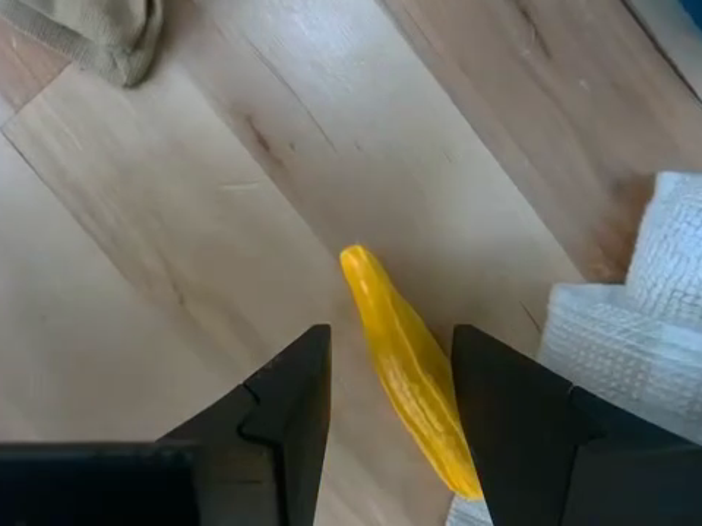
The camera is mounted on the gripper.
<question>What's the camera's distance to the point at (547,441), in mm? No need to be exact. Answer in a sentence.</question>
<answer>The depth is 65 mm.</answer>
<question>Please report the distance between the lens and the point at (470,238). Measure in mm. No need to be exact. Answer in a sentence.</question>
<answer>I'd estimate 114 mm.</answer>
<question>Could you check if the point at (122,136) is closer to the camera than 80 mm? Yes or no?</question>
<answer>no</answer>
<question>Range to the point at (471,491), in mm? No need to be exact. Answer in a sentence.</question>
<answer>I'd say 111 mm.</answer>
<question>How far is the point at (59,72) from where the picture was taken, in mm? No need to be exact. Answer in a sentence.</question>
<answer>It's about 113 mm away.</answer>
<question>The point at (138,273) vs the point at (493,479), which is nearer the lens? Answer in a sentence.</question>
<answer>The point at (493,479) is the nearer one.</answer>
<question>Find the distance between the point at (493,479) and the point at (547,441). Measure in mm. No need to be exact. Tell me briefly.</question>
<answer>Somewhere around 22 mm.</answer>
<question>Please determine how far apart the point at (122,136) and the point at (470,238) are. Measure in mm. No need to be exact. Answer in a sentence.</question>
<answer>The distance is about 88 mm.</answer>
